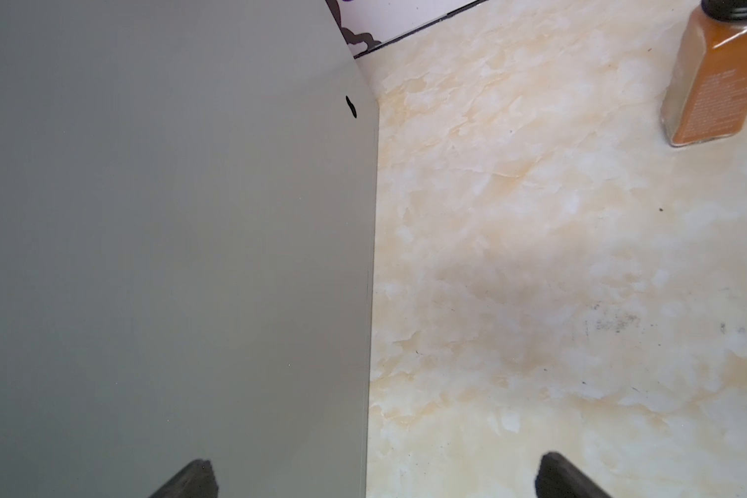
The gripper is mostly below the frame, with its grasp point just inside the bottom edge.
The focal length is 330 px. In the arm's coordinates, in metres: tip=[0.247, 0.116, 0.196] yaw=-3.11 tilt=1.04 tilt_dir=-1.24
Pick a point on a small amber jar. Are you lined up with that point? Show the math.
Small amber jar: at (736, 35)
Spot straight below the gripper: (486, 474)
Offset right in the picture ≈ 0.192 m
Offset up in the picture ≈ 0.205 m
Picture right, in the arm's axes = (cos(yaw), sin(yaw)) = (cos(-3.11), sin(-3.11)) = (-1.000, -0.032)
Picture up, in the arm's axes = (-sin(yaw), cos(yaw)) = (0.032, -1.000)
Move = offset right × picture right + offset up × picture up = 0.192 × (-1.000, -0.032) + 0.205 × (0.032, -1.000) = (-0.185, -0.211) m
Goal = tip + move = (0.247, 0.116) + (-0.185, -0.211) = (0.062, -0.095) m
Distance to move = √((-0.185)² + (-0.211)²) = 0.281 m
Lined up (within 0.02 m)? 0.281 ≥ 0.02, so no
